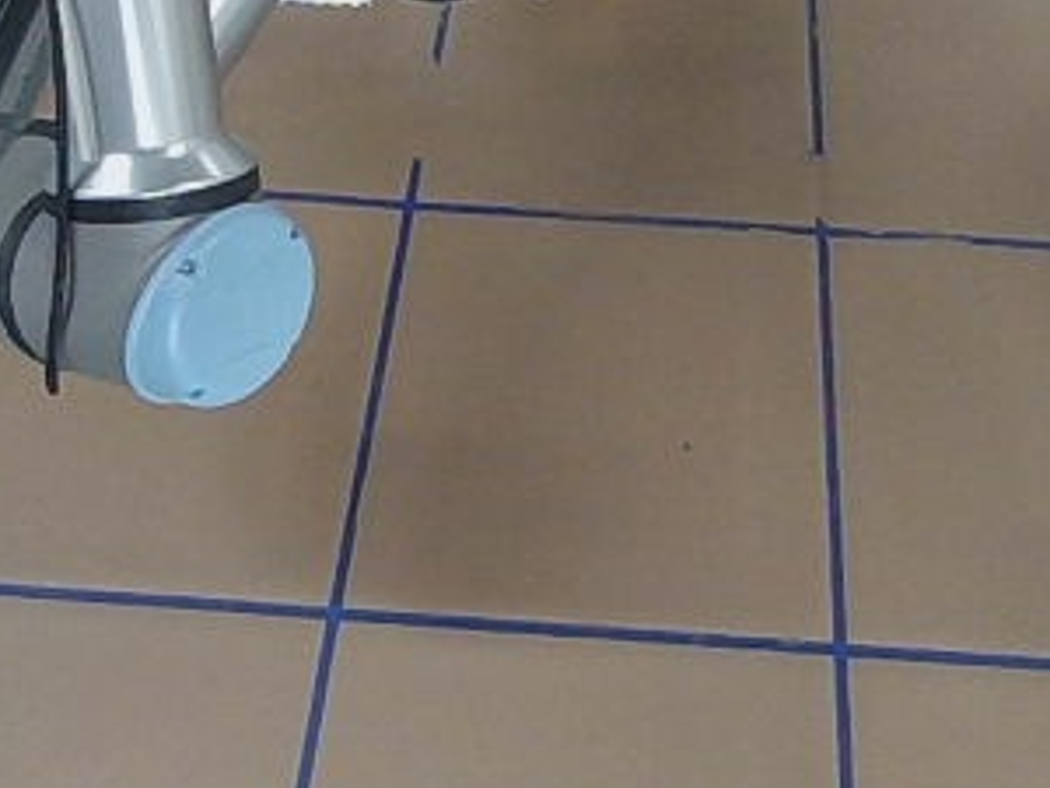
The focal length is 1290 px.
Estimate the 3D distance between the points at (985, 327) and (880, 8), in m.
0.41
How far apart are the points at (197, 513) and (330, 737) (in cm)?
22.1
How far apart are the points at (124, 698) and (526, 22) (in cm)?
77.5
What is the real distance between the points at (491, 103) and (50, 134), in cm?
58.4
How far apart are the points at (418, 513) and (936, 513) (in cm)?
43.0
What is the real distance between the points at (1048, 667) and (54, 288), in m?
0.77
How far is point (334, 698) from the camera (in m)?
0.98
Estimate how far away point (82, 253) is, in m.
0.69
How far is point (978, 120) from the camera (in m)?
1.32
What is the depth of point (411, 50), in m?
1.37
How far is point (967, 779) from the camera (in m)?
0.95
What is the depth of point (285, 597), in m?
1.03
